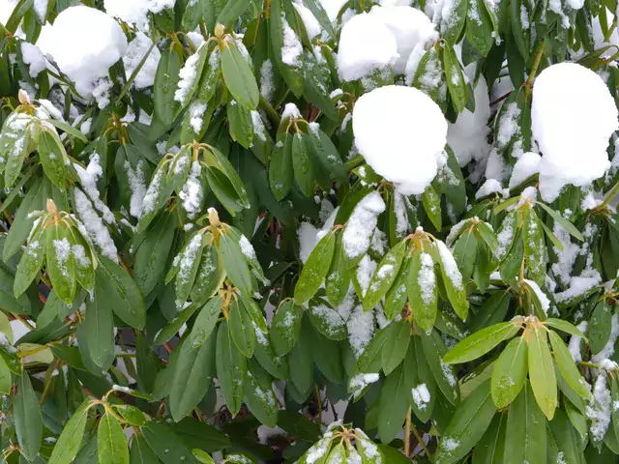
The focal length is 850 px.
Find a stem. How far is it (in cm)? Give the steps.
Pixel: (534, 72)
Edge pixels: (525, 101), (544, 42)
Apparent size = √((544 − 525)² + (101 − 42)²) = 62 px
Real size ≈ 8.3 cm
Distance from the camera = focal length × real size ÷ apparent size = 850 × 8.3 ÷ 62 = 113.8 cm
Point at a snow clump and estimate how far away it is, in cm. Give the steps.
Pixel: (400, 135)
Edge pixels: (378, 88), (425, 188)
Apparent size = √((425 − 378)² + (188 − 88)²) = 110 px
Real size ≈ 12.0 cm
Distance from the camera = focal length × real size ÷ apparent size = 850 × 12.0 ÷ 110 = 92.7 cm
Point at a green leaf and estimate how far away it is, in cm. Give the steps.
Pixel: (191, 375)
Edge pixels: (176, 420), (203, 309)
Apparent size = √((203 − 176)² + (420 − 309)²) = 114 px
Real size ≈ 13.5 cm
Distance from the camera = focal length × real size ÷ apparent size = 850 × 13.5 ÷ 114 = 100.7 cm
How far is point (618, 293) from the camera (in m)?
1.088
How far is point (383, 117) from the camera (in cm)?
93.9
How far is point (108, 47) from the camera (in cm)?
108.9
